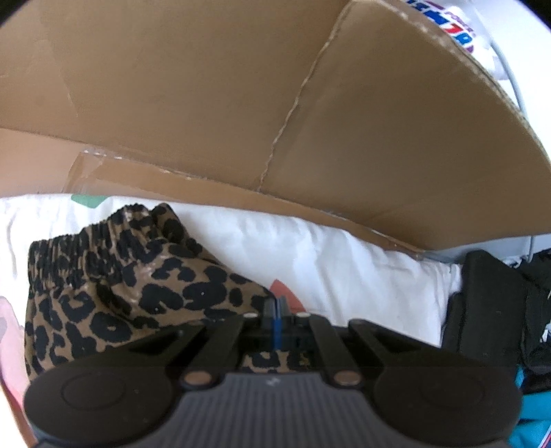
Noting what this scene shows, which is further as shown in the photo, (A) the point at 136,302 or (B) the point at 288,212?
(B) the point at 288,212

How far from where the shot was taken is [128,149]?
216 mm

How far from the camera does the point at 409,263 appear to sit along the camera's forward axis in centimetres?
22.6

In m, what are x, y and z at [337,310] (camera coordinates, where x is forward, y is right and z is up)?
(0.203, 0.059, -0.055)

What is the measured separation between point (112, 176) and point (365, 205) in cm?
25.6

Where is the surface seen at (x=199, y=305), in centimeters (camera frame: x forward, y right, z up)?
(15.6, -4.3, -3.9)

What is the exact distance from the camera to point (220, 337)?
0.083 m

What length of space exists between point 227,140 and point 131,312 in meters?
0.146

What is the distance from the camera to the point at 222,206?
242 mm

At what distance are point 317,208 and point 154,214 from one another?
158 mm

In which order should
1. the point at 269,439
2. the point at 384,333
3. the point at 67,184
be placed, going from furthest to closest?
the point at 67,184, the point at 384,333, the point at 269,439

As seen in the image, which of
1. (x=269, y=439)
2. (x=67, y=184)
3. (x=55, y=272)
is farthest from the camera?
(x=67, y=184)

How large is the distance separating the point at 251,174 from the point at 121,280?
0.144m

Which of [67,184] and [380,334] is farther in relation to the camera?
[67,184]

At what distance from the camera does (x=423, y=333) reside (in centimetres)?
21.0

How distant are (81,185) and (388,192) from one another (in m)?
0.299

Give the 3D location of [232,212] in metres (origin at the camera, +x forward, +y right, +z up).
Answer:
(0.225, -0.031, 0.028)

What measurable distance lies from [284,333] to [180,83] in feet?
0.523

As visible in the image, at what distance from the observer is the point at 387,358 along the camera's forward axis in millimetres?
64

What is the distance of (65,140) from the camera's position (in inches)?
8.46

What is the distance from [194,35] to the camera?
9.8 centimetres

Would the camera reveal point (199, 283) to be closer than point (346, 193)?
Yes

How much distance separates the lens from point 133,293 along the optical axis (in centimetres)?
15.4
